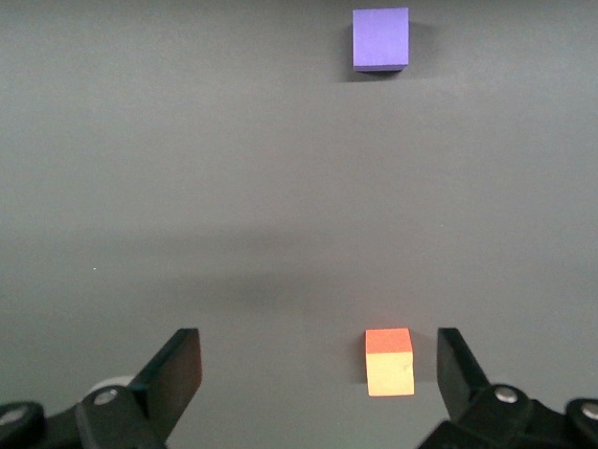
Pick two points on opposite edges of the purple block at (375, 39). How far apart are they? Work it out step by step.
Physical span ≈ 6.4 cm
Opposite edges: (352, 39), (409, 39)
Apparent span = 409 - 352 = 57 px
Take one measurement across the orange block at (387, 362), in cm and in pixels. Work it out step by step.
Physical span ≈ 6.3 cm
Opposite edges: (365, 363), (413, 361)
Apparent span = √((413 - 365)² + (363 - 361)²) = 48 px
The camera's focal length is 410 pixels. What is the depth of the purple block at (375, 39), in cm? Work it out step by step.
Distance = focal length × physical span / apparent span = 410 × 6.4 / 57 = 46.0 cm
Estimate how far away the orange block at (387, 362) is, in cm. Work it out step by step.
Distance = focal length × physical span / apparent span = 410 × 6.3 / 48 = 53.8 cm
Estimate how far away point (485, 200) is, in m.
0.537
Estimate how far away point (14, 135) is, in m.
0.558
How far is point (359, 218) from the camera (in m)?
0.552
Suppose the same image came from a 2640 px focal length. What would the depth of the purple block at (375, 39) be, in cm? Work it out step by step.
Distance = focal length × physical span / apparent span = 2640 × 6.4 / 57 = 296.4 cm
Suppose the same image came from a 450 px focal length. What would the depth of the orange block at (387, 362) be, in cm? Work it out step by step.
Distance = focal length × physical span / apparent span = 450 × 6.3 / 48 = 59.1 cm
